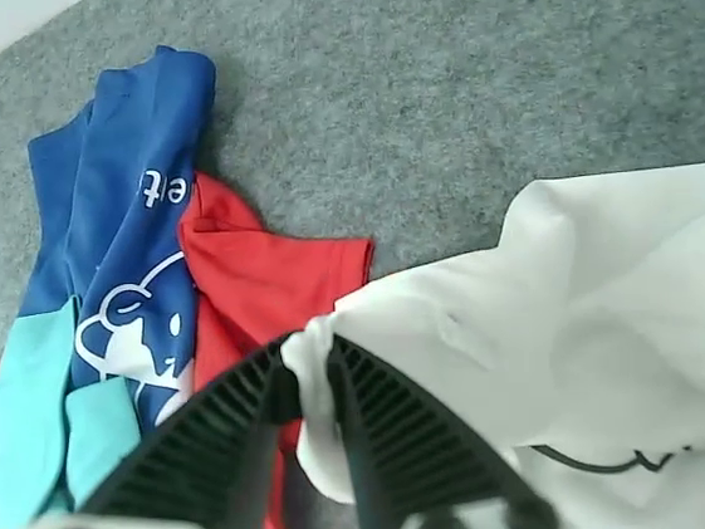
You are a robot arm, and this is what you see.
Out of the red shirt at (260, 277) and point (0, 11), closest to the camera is the red shirt at (260, 277).
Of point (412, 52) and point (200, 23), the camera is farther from point (200, 23).
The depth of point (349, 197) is 28.5 cm.
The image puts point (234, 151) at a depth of 32.3 cm.
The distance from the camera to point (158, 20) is 38.7 cm.
